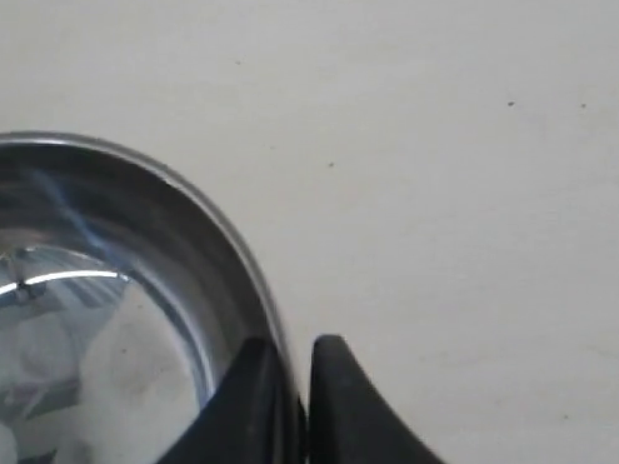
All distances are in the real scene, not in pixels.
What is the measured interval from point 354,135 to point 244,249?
0.177ft

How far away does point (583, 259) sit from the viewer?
0.17 m

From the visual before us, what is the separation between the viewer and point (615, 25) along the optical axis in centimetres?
20.2

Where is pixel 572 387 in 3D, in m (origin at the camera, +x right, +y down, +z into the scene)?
(0.065, 0.039, 0.158)

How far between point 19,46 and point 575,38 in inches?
9.19

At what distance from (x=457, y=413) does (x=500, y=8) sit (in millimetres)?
141

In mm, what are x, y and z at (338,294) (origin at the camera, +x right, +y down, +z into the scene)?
(9, 19, 185)

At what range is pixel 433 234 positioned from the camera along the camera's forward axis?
0.608ft

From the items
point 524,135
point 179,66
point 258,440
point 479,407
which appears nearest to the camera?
point 258,440

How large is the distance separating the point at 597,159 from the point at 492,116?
34mm

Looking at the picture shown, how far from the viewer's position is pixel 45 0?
29.1 cm

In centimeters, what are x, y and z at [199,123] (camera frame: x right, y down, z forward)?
(-4.1, -4.1, 23.0)

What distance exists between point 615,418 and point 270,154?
0.424ft

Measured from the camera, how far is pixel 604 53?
19.9cm

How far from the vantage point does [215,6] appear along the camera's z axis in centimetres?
25.7

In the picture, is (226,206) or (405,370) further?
(226,206)

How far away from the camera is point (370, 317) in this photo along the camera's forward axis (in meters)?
0.18

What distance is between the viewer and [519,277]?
17.3 centimetres

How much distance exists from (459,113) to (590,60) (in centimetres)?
4.4

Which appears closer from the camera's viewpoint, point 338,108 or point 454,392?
point 454,392

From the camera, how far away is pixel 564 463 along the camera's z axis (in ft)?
0.49

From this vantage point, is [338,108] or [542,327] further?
[338,108]

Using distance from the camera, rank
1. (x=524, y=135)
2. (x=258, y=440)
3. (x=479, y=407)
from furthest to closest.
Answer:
(x=524, y=135) → (x=479, y=407) → (x=258, y=440)
